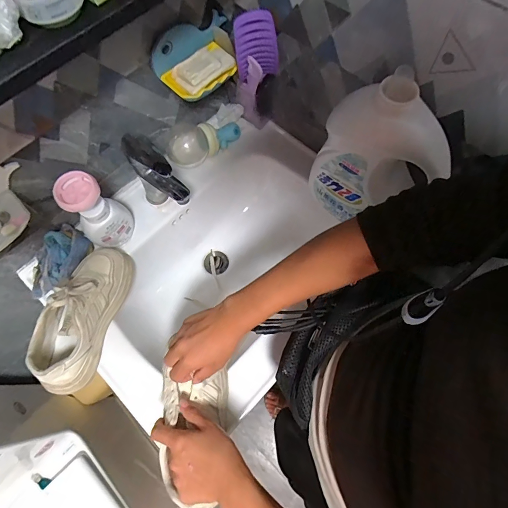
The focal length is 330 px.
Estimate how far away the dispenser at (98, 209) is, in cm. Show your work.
Edges: (59, 176), (126, 243)
Actual size parallel to the image plane ≈ 16.4 cm
Apparent size = √((126 - 59)² + (243 - 176)²) = 95 px
Distance from the camera = focal length · actual size / apparent size = 330 · 16.4 / 95 = 57.0 cm
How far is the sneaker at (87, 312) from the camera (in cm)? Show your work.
Edges: (108, 247), (49, 392)
Actual size parallel to the image plane ≈ 25.9 cm
Apparent size = √((108 - 49)² + (392 - 247)²) = 157 px
Distance from the camera = focal length · actual size / apparent size = 330 · 25.9 / 157 = 54.4 cm
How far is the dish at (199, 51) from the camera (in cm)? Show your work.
Edges: (153, 72), (232, 44)
Actual size parallel to the image plane ≈ 14.1 cm
Apparent size = √((232 - 153)² + (72 - 44)²) = 84 px
Distance from the camera = focal length · actual size / apparent size = 330 · 14.1 / 84 = 55.4 cm
